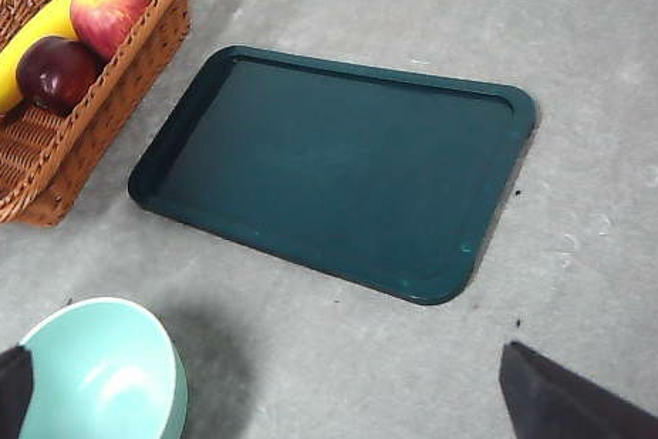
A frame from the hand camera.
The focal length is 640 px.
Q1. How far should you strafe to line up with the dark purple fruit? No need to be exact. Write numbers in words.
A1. one hundred sixty-five millimetres to the left

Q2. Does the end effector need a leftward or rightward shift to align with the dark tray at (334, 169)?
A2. right

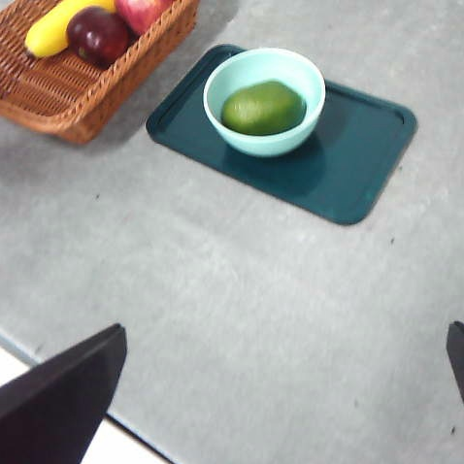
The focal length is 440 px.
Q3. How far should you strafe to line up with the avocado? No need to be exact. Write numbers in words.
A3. twenty-one millimetres to the left

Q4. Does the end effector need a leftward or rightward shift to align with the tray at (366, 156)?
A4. right

